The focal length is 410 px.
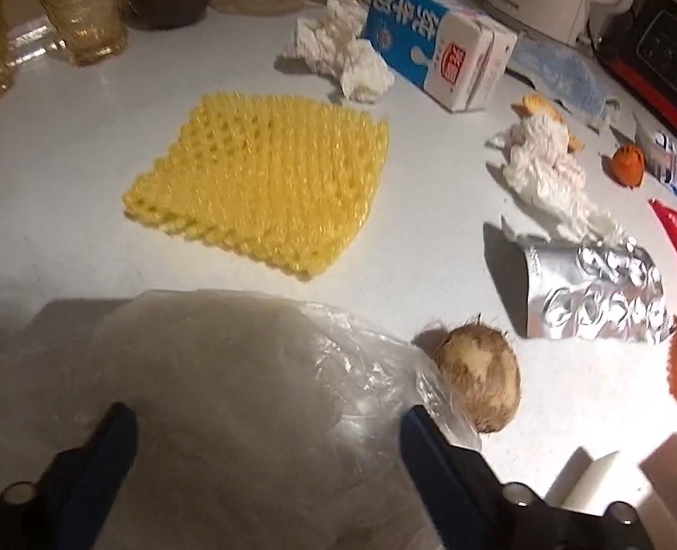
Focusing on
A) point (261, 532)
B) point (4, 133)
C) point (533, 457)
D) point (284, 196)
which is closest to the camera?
point (261, 532)

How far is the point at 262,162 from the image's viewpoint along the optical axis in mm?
170

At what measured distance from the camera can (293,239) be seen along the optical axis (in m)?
0.153

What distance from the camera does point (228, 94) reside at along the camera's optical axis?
190mm

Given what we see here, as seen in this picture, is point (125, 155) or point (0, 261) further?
point (125, 155)

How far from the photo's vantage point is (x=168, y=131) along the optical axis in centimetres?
19.6

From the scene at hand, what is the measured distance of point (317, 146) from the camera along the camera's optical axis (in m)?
0.177

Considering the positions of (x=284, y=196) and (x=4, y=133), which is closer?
(x=284, y=196)

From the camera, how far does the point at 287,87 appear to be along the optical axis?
9.26 inches

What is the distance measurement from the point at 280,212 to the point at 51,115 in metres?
0.178

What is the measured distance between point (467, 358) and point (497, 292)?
61 millimetres

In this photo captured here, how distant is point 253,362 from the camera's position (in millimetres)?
117

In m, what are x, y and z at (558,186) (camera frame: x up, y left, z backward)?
(0.050, -0.123, -0.199)

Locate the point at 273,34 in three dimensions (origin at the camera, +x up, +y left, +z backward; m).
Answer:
(0.196, 0.044, -0.286)

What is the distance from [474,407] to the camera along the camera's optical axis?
4.44 inches

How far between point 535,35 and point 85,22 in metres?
0.518

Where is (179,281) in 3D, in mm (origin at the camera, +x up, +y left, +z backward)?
(-2, 59, -144)

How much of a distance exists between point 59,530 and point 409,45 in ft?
1.005

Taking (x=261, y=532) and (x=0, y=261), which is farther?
(x=0, y=261)

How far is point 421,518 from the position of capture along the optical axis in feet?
0.349

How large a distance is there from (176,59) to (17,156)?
0.132 meters

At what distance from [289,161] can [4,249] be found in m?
0.137

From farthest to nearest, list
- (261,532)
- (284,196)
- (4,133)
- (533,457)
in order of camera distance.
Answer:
(4,133) → (284,196) → (533,457) → (261,532)
